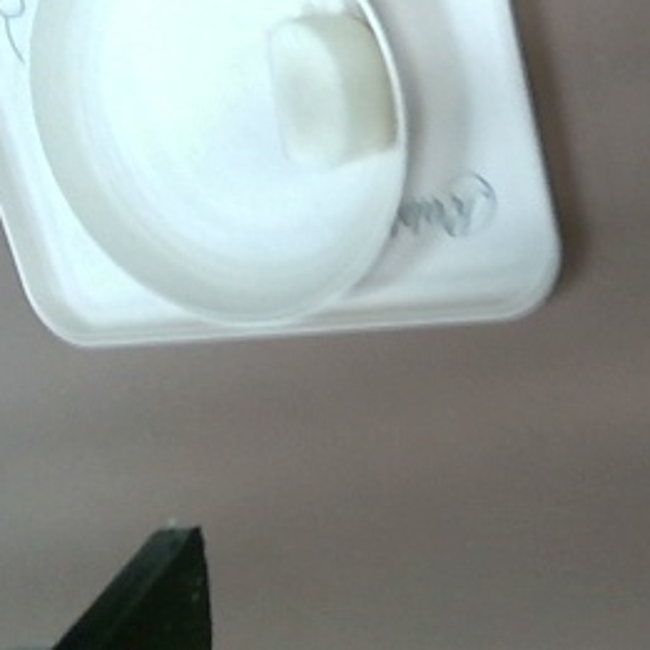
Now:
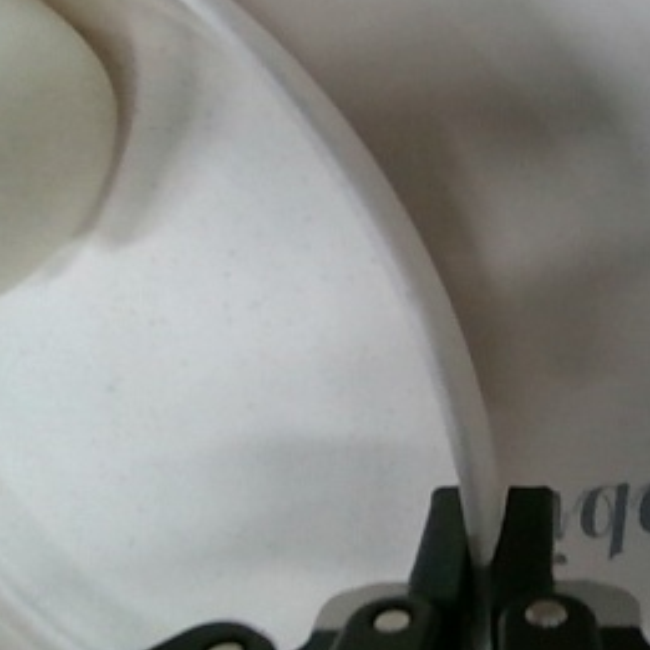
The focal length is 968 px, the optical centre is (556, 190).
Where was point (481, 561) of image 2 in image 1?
on the gripper
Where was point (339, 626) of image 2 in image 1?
on the gripper
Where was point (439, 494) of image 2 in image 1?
on the gripper
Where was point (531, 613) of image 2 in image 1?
on the gripper
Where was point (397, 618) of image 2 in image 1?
on the gripper
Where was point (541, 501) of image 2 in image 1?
on the gripper
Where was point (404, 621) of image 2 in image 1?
on the gripper
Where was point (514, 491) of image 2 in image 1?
on the gripper
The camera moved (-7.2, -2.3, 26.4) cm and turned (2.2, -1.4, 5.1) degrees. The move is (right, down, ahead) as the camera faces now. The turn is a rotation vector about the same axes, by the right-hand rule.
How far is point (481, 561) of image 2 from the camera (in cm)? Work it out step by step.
Match in image 1: it moves with the camera, so can't triangulate
Depth by eye ≈ 14.1 cm
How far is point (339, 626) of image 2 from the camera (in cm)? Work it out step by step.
Match in image 1: it moves with the camera, so can't triangulate
Depth by eye ≈ 12.2 cm
